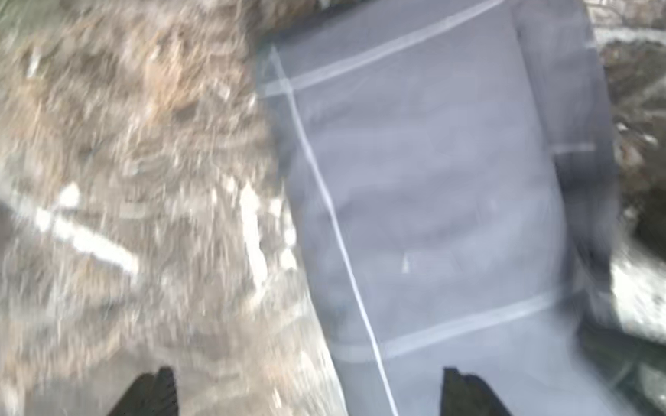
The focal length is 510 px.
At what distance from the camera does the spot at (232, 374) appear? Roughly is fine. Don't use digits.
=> two hundred forty-seven millimetres
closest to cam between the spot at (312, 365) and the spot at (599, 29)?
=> the spot at (599, 29)
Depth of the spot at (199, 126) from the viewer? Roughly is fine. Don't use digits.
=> two hundred thirteen millimetres
